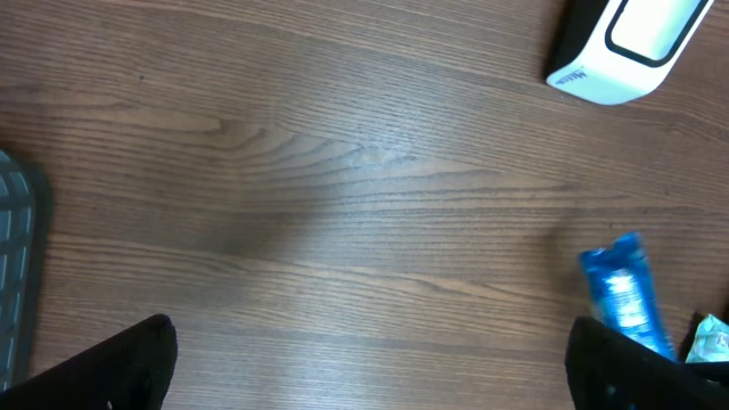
forward gap from fingertips along the tool axis to the blue packet near column 616, row 268 (cm): 20.3
end effector lateral offset to the blue packet near column 616, row 268 (cm; count left as positive): -22.6
